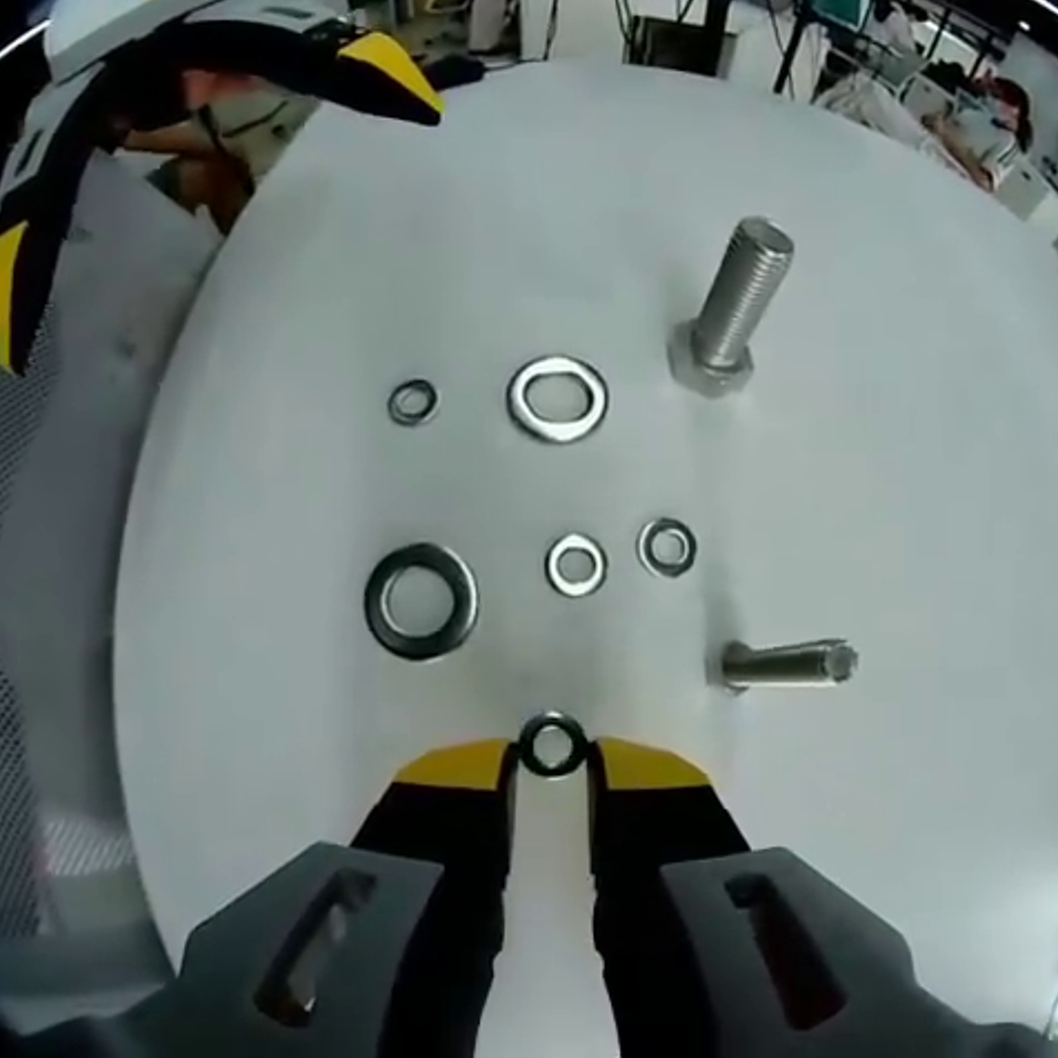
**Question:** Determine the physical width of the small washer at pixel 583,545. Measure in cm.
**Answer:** 1.8 cm

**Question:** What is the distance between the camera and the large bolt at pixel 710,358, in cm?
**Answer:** 14.8 cm

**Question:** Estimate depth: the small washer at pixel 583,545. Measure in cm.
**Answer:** 14.4 cm

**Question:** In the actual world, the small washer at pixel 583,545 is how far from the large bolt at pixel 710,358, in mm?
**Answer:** 80 mm

